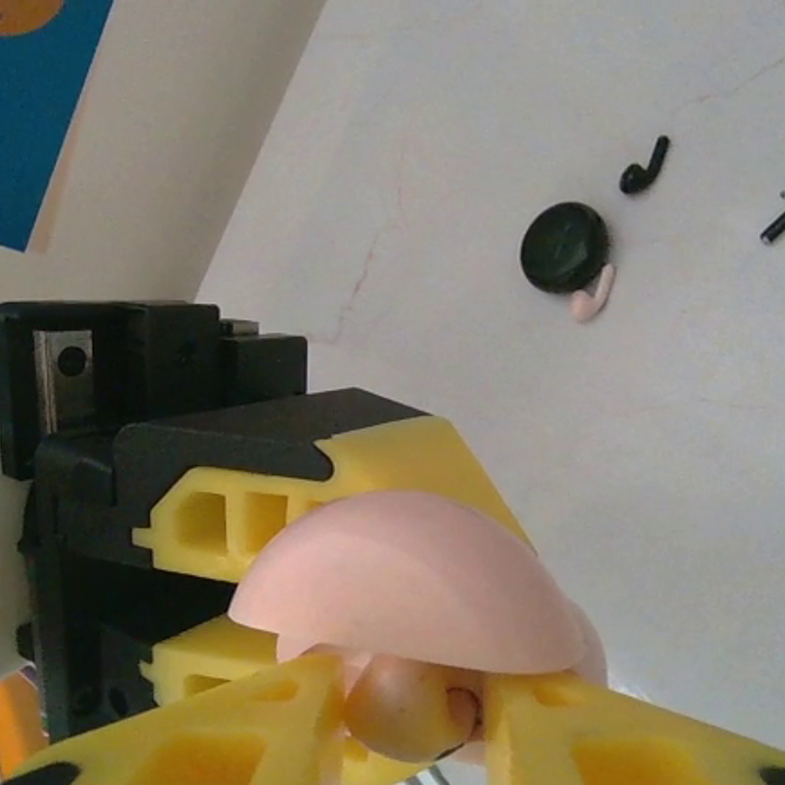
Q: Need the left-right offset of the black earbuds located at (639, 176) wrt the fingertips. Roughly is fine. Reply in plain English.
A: Maybe 4 inches to the right.
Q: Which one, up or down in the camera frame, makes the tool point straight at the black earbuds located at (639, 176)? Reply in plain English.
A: Shift up.
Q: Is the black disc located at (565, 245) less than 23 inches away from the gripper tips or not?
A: yep
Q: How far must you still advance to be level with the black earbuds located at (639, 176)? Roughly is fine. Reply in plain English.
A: About 12 inches, forward only.
